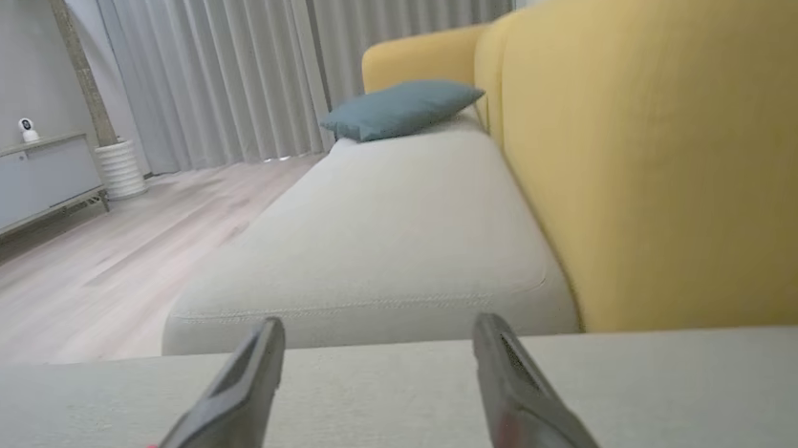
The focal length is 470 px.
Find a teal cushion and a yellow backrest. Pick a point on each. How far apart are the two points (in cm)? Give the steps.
Teal cushion: at (391, 113), depth ≈ 158.8 cm
Yellow backrest: at (743, 81), depth ≈ 37.0 cm
Gap in the image plane ≈ 49.6 cm
Depth gap = 158.8 − 37.0 = 121.8 cm
Total distance = √(gap in the image plane² + depth gap²) = √(49.6² + 121.8²) = 131.5 cm
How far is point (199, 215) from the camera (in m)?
2.502
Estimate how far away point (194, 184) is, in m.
3.352
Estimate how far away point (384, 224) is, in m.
0.730
